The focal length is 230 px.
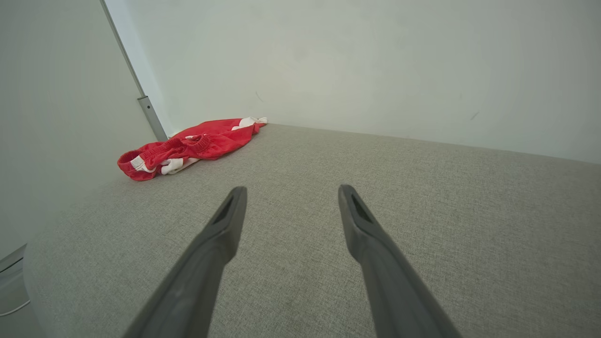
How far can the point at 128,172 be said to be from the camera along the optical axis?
363 mm

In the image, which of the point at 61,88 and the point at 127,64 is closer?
the point at 61,88

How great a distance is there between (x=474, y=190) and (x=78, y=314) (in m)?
0.41

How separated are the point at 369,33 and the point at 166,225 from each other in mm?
499

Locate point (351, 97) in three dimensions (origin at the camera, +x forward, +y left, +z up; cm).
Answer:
(55.5, -12.4, 16.6)

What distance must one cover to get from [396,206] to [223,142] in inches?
11.59

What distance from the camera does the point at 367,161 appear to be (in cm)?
31.6

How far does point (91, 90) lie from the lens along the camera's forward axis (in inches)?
31.70

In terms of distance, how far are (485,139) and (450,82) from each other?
0.439 feet

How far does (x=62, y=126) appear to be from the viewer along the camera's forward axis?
75.1cm

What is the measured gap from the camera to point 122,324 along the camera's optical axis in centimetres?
18.6

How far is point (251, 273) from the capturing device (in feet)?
0.65

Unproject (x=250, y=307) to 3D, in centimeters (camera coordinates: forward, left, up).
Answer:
(17.5, 3.8, -10.9)

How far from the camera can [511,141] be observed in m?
0.42

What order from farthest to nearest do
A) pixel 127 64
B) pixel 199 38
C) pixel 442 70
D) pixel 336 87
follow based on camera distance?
pixel 127 64
pixel 199 38
pixel 336 87
pixel 442 70

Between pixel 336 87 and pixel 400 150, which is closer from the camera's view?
pixel 400 150

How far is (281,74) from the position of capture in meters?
0.63

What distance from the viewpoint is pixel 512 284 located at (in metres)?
0.16

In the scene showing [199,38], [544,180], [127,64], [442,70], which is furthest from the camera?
[127,64]

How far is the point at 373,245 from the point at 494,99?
0.50 metres

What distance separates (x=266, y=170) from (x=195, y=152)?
138 millimetres

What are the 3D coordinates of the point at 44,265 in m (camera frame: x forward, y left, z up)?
(0.270, 0.319, -0.124)

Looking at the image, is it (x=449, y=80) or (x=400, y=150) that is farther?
(x=449, y=80)
